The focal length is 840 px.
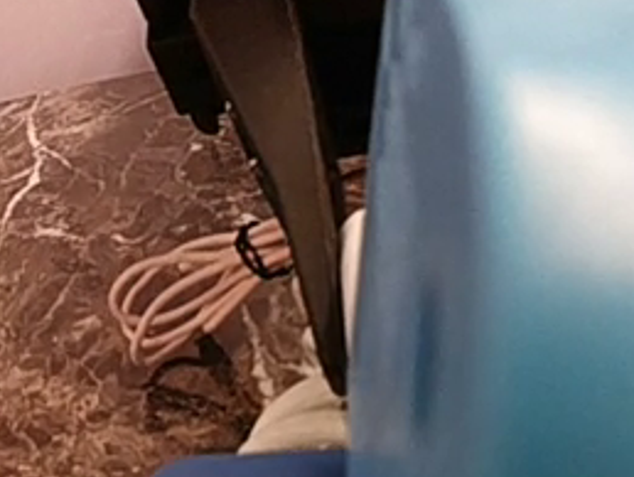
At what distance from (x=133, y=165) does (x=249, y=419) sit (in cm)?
20.9

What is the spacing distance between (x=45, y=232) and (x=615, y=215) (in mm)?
354

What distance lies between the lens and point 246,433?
23.1cm

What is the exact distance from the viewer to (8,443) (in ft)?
0.783

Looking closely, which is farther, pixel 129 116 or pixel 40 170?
pixel 129 116

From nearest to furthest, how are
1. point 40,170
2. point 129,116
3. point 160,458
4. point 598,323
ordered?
point 598,323, point 160,458, point 40,170, point 129,116

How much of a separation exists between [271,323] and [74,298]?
3.23 inches

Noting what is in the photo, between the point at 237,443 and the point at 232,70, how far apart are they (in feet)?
0.367

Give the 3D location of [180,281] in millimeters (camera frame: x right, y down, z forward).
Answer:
(-49, 15, 302)

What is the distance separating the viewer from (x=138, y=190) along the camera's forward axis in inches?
15.23

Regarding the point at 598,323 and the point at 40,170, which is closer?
the point at 598,323

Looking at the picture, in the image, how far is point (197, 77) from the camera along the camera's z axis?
192 millimetres

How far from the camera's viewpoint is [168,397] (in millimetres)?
250

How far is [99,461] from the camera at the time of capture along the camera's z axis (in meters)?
0.227

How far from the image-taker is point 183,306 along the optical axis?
11.25 inches

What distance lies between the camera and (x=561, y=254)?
0.034 metres

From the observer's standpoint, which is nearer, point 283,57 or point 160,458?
point 283,57

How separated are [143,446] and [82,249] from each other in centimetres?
13.2

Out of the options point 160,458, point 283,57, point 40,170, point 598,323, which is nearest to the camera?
point 598,323

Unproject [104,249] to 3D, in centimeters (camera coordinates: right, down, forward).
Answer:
(-8.7, 0.3, 34.0)

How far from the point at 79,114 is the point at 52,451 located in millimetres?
304

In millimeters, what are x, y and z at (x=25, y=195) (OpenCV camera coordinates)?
(-143, -24, 400)

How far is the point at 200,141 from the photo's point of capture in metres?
0.432
